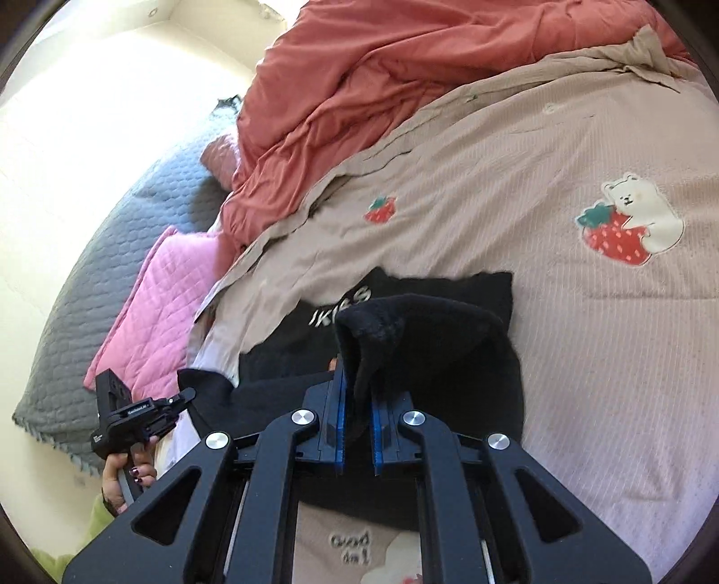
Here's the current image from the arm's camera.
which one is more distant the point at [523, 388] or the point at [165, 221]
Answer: point at [165, 221]
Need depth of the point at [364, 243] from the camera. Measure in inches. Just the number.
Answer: 13.8
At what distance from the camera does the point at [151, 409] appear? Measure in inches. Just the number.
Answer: 9.9
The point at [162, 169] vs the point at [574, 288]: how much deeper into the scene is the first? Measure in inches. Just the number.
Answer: 33.8
